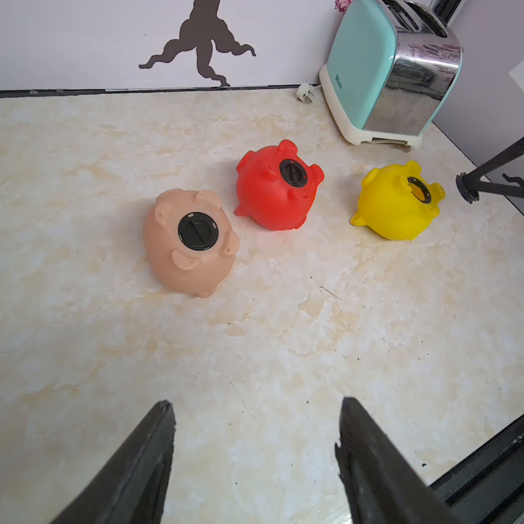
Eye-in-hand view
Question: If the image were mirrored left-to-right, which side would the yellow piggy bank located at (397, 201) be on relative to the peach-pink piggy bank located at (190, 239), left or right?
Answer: left

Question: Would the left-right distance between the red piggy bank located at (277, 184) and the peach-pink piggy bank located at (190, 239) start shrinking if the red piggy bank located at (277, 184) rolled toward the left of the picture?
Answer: yes

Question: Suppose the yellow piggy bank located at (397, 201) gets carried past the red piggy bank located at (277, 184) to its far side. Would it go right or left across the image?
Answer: left

